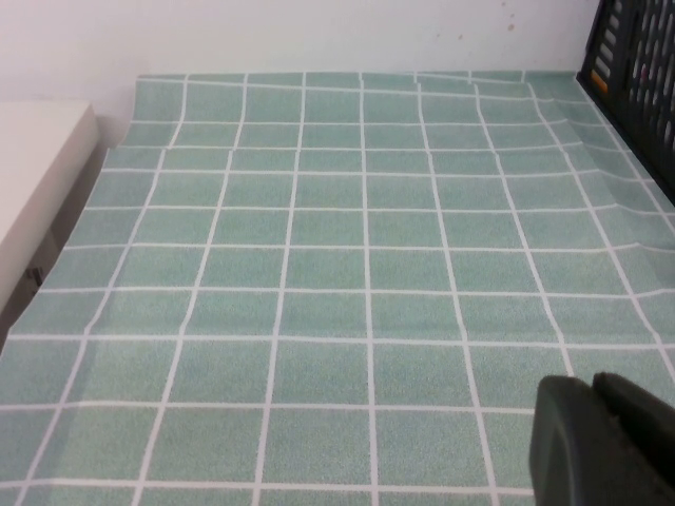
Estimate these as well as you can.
the spot at (449, 17) depth estimate (centimeters):
49.0
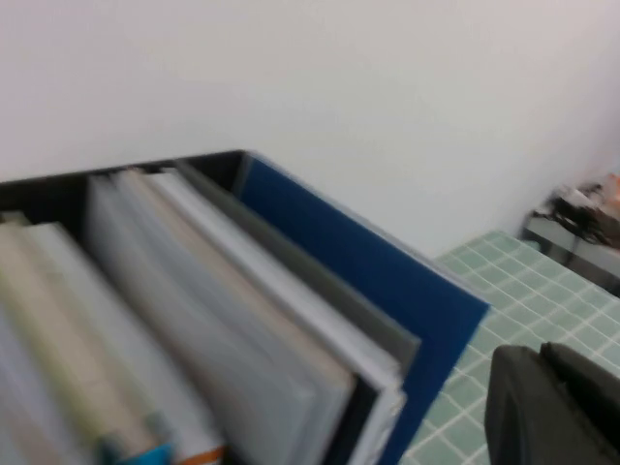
the spot at (228, 60) depth estimate (centimeters):
44.9
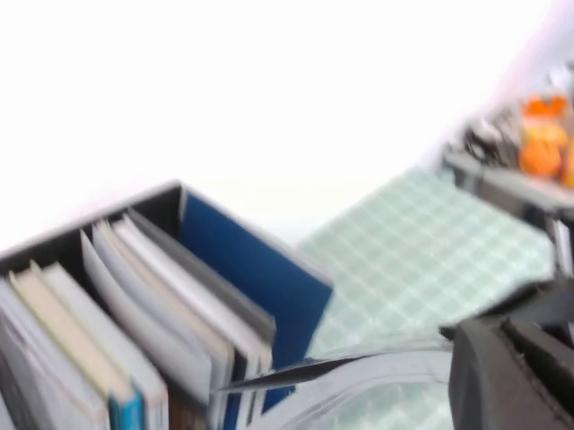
the spot at (336, 98) depth estimate (centimeters):
79.3
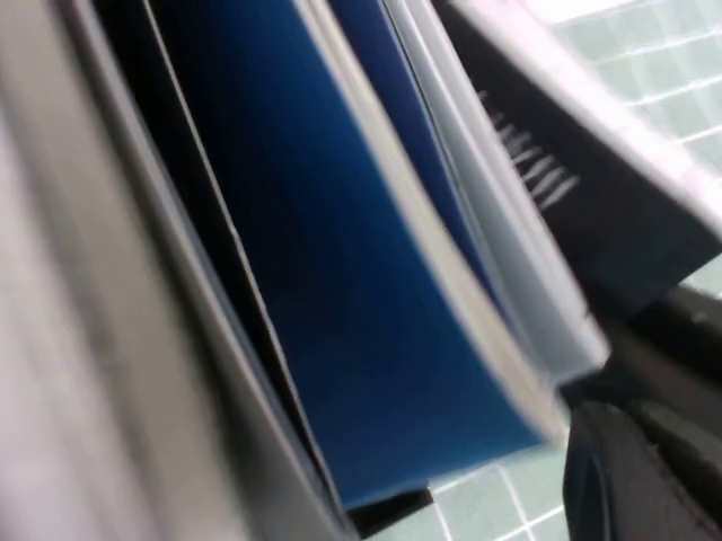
the spot at (582, 451) depth estimate (centimeters):
10.8
